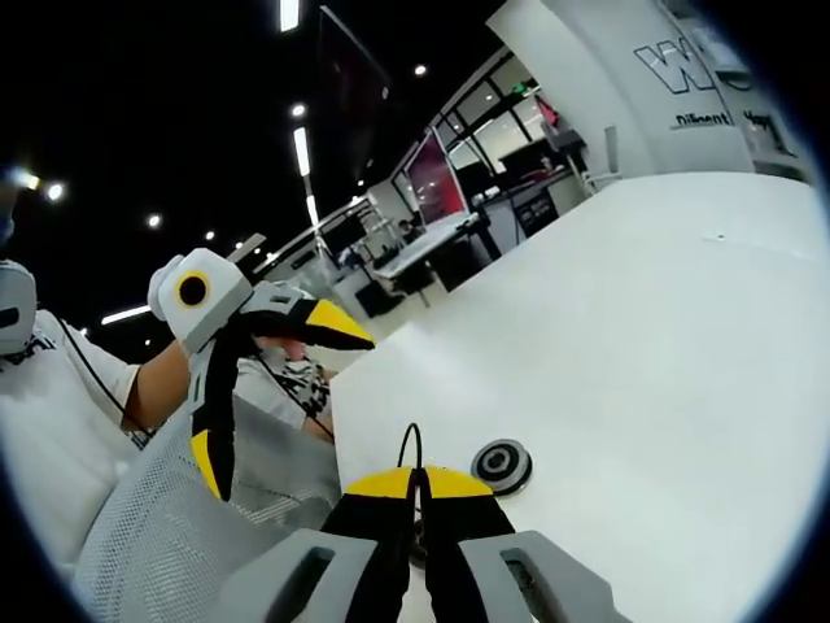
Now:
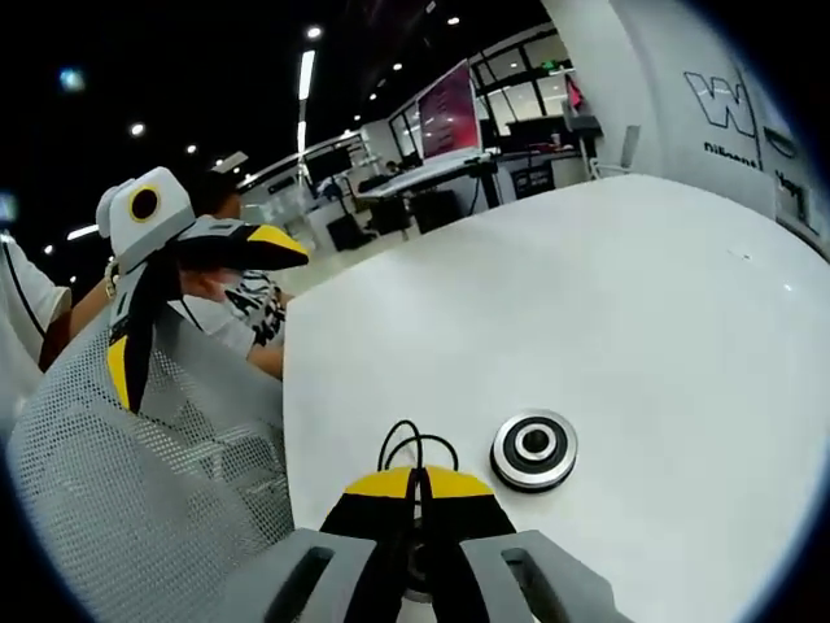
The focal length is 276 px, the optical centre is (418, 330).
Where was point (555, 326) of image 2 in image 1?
[537, 366]
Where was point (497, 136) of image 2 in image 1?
[494, 176]
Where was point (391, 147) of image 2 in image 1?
[399, 205]
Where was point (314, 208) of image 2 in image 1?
[339, 279]
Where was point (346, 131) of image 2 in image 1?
[354, 198]
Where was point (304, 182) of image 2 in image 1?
[324, 254]
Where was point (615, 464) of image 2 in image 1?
[577, 460]
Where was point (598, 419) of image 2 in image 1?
[565, 431]
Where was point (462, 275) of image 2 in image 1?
[469, 336]
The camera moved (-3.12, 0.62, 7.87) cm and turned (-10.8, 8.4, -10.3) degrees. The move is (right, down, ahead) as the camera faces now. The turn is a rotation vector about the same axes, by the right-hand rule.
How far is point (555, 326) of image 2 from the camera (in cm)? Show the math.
In image 1: (537, 366)
Lens distortion: too large to triangulate
Estimated depth ≈ 19.7 cm
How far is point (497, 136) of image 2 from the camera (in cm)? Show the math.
In image 1: (494, 176)
Lens distortion: too large to triangulate
Estimated depth ≈ 194.4 cm
